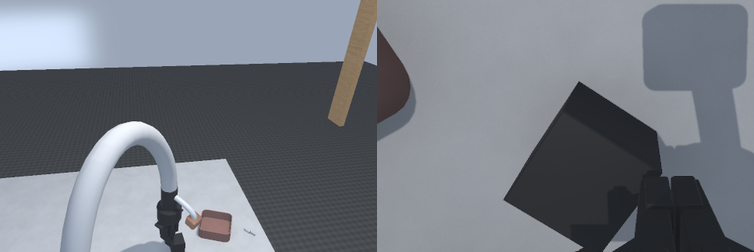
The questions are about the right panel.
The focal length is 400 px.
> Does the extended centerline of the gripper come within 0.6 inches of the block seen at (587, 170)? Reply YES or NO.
NO.
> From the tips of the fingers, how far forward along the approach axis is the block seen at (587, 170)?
7 millimetres.
